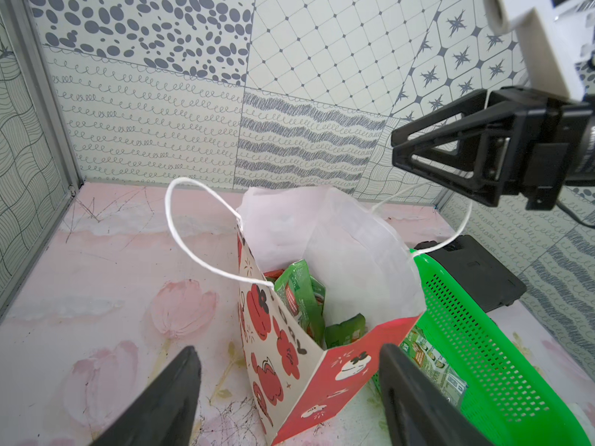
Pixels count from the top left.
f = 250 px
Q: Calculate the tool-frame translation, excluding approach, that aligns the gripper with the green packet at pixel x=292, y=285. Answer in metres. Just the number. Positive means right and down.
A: [0.005, 0.177]
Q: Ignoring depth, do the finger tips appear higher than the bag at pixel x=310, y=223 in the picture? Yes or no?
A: No.
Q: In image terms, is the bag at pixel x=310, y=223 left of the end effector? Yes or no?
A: No.
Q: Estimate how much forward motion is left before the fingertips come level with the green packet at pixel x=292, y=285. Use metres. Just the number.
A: 0.240
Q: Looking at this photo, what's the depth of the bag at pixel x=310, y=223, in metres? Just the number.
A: 0.388
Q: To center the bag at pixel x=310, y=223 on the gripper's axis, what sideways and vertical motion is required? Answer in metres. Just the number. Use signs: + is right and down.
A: [0.032, 0.096]
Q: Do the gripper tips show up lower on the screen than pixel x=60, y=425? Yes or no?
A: No.
